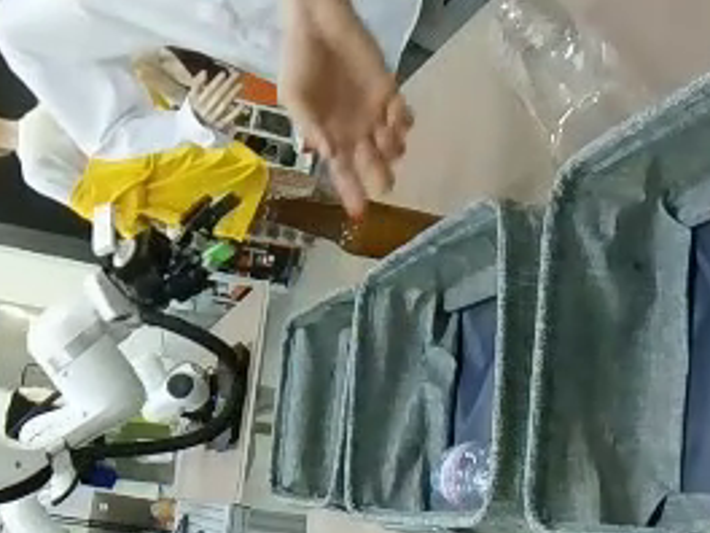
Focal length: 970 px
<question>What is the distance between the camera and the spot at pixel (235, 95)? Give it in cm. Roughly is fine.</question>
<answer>171 centimeters.</answer>
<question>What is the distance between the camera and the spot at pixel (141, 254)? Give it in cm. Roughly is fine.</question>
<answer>123 centimeters.</answer>
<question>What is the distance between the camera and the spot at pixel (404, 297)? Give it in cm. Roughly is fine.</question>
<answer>91 centimeters.</answer>
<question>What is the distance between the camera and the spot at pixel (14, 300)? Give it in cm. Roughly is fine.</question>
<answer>522 centimeters.</answer>
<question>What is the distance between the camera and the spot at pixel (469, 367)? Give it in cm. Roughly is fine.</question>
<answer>84 centimeters.</answer>
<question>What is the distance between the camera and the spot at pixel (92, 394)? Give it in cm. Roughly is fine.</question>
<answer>126 centimeters.</answer>
